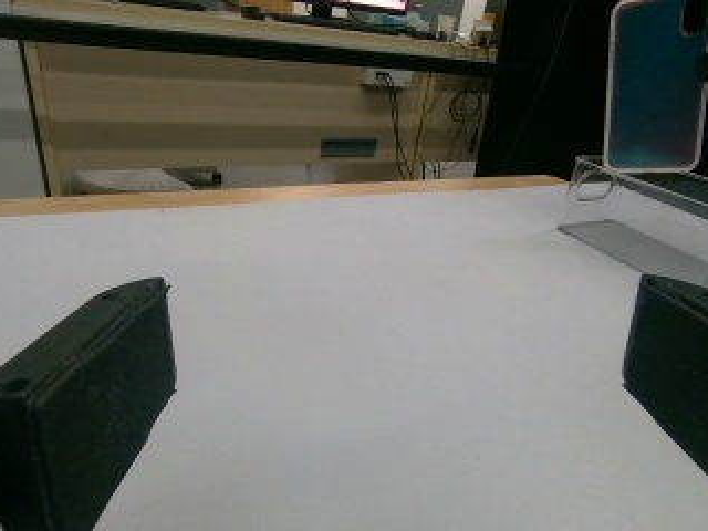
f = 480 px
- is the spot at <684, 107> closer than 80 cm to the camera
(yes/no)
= yes
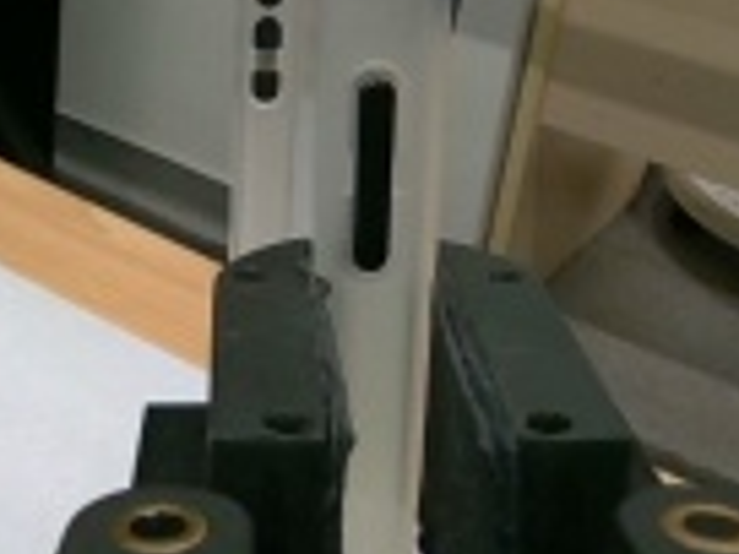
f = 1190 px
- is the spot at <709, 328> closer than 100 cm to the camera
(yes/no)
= no
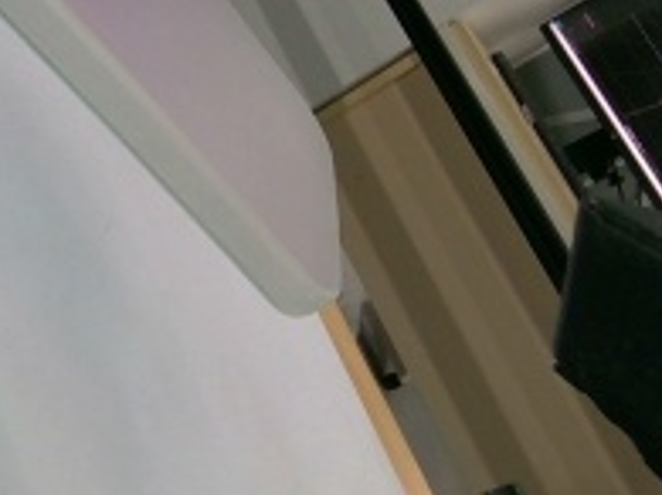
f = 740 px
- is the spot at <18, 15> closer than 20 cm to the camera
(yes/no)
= yes
